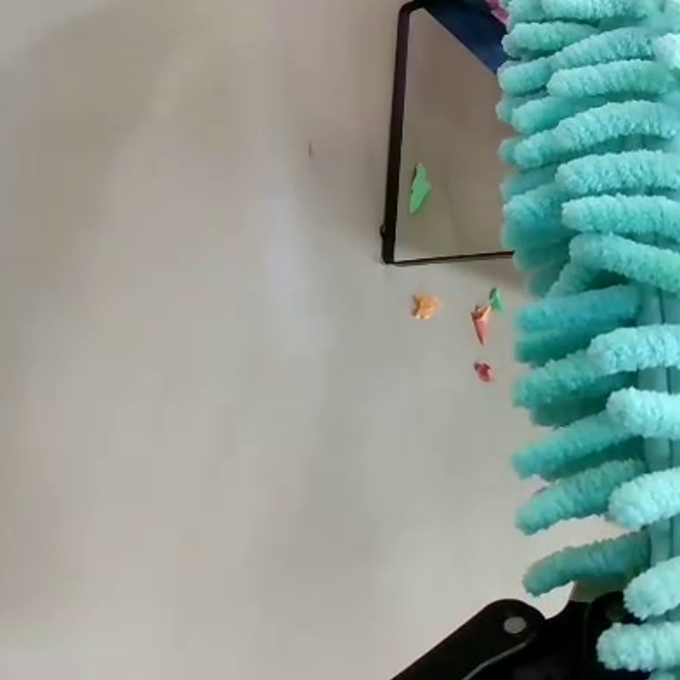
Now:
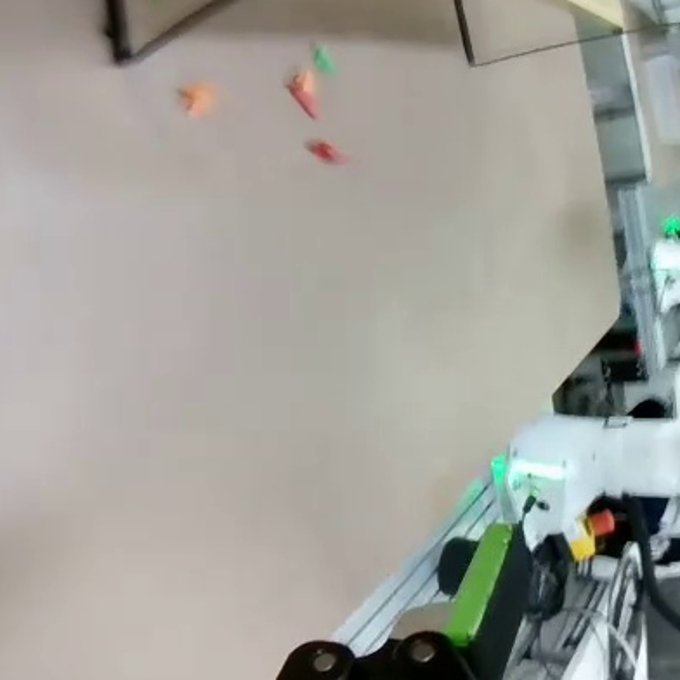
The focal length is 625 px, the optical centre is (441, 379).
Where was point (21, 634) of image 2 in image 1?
out of view
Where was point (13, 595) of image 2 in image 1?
out of view
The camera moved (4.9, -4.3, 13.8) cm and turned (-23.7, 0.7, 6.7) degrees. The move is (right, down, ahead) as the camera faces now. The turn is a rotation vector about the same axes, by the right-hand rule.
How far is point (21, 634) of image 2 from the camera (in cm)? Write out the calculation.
Match in image 1: out of view, so can't triangulate
Estimated depth ~ 25.9 cm
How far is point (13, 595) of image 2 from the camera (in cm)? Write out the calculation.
Match in image 1: out of view, so can't triangulate
Estimated depth ~ 26.0 cm
